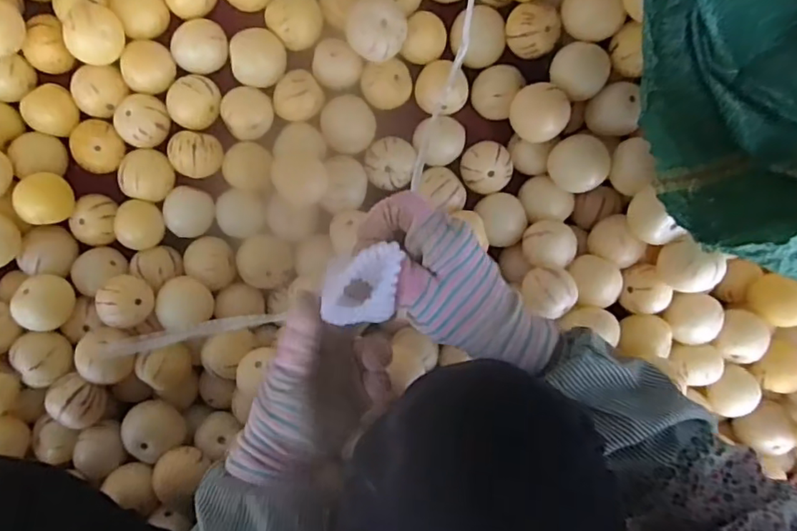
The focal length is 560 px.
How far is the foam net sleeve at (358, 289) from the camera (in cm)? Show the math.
Edge pixels: (323, 284), (399, 284)
Physical size ≈ 4.2 cm
Size in pixels = 399 - 323 = 76 px
Depth = focal length · physical size / size in pixels = 560 · 4.2 / 76 = 30.9 cm
